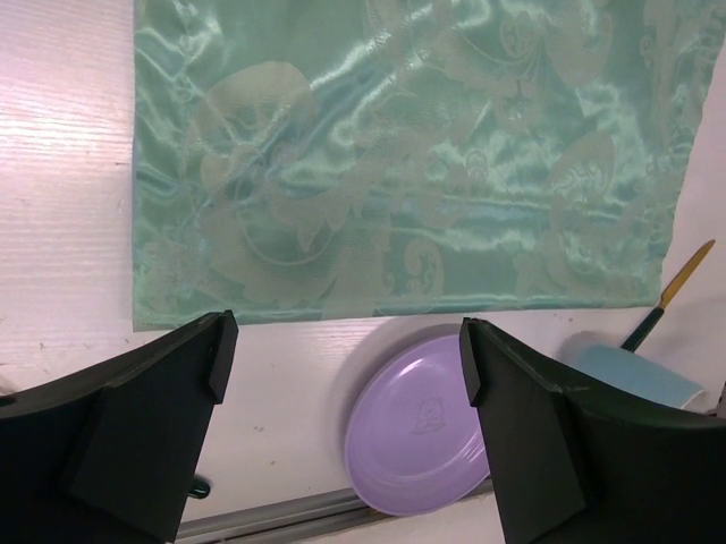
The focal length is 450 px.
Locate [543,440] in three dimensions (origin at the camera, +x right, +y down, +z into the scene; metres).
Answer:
(0.035, 0.032, 0.086)

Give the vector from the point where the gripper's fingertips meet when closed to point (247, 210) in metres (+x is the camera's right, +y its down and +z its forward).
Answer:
(-0.077, -0.065, 0.174)

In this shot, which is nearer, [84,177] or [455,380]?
[84,177]

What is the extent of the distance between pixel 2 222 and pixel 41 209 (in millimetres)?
22

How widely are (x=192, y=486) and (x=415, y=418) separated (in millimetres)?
210

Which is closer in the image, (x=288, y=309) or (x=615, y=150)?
(x=288, y=309)

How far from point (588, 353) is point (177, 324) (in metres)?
0.45

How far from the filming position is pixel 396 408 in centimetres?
42.6

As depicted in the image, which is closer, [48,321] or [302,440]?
[48,321]

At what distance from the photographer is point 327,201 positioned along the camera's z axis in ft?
1.13

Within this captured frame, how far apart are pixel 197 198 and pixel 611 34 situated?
15.56 inches

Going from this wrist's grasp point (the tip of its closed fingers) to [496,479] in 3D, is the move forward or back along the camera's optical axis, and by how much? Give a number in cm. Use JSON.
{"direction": "back", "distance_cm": 3.2}

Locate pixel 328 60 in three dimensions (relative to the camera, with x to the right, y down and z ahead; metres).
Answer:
(-0.025, -0.153, 0.315)

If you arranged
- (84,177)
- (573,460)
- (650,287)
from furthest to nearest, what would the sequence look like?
1. (650,287)
2. (84,177)
3. (573,460)

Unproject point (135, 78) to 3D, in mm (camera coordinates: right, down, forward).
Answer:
(-141, -123, 274)

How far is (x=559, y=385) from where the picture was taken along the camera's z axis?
0.09 meters

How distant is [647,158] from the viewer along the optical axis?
0.47m

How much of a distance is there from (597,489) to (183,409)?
9.6 cm

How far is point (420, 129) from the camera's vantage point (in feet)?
1.18

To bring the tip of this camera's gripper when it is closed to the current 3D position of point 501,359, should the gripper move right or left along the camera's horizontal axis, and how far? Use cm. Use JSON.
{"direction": "right", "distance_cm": 4.1}

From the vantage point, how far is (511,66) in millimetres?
373

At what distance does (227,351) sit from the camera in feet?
0.51

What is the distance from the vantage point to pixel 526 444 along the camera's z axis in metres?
0.10

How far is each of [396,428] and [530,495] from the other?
35.7 centimetres

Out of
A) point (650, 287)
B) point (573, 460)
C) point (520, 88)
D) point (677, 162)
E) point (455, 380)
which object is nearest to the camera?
point (573, 460)

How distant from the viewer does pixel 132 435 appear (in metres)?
0.09

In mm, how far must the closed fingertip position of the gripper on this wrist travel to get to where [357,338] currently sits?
247
